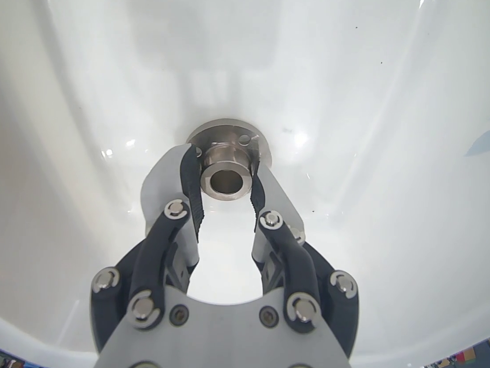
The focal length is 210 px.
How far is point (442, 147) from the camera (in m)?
0.128
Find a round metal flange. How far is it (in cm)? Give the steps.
Position in the image: (230, 148)
Endpoints: (220, 119), (243, 195)
Size in pixels = √((243 - 220)² + (195 - 119)²) = 79 px
Real size ≈ 4.9 cm
Distance = focal length · real size / size in pixels = 210 · 4.9 / 79 = 13.0 cm
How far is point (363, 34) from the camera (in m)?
0.096
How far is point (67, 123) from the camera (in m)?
0.121
